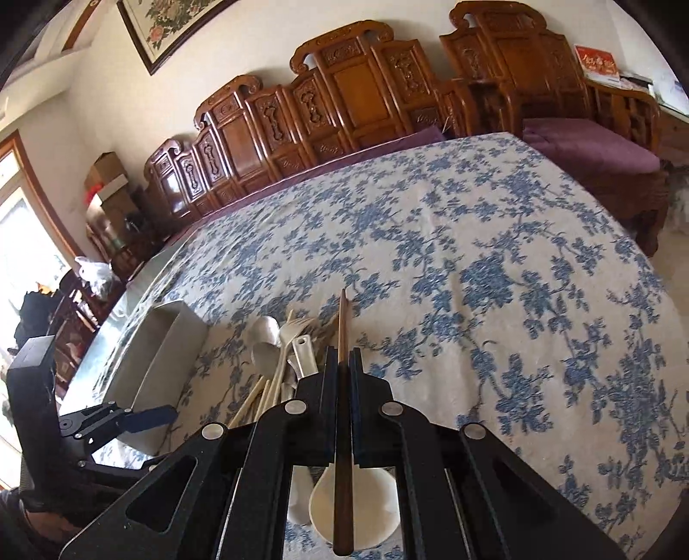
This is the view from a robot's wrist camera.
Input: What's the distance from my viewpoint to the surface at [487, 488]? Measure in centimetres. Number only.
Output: 4.3
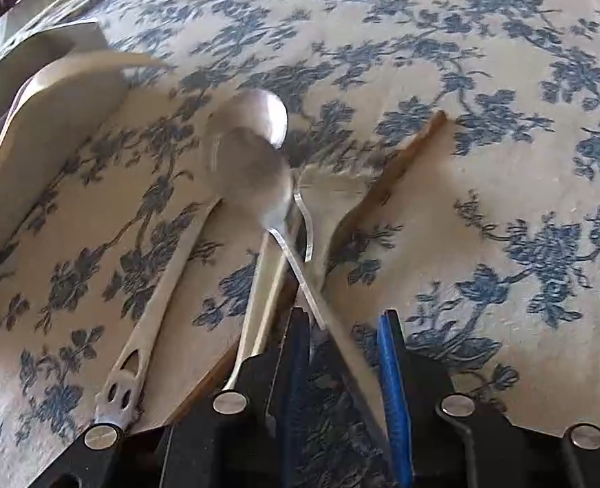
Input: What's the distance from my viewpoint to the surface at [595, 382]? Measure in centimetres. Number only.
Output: 10.5
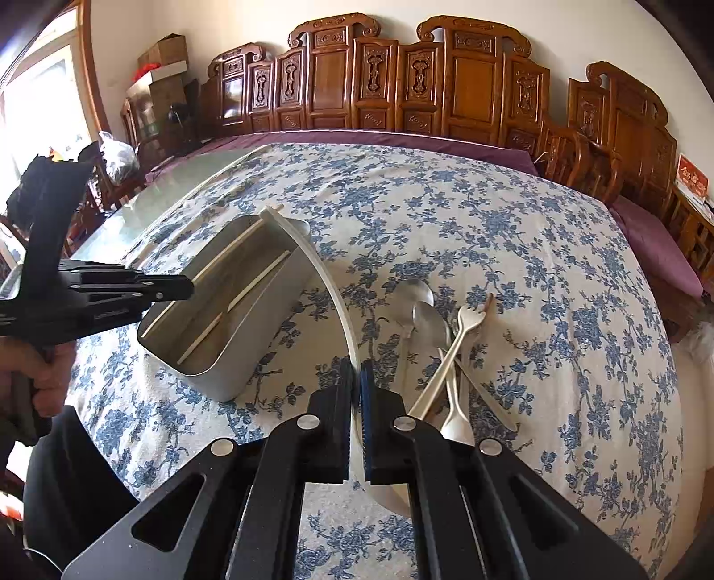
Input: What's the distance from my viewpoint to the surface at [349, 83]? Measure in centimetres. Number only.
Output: 103.9
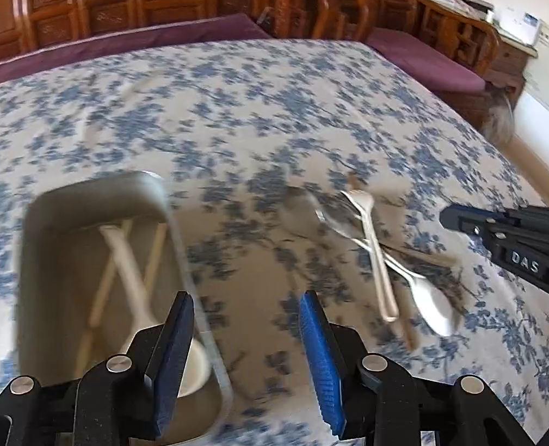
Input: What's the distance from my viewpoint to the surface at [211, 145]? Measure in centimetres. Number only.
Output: 37.6
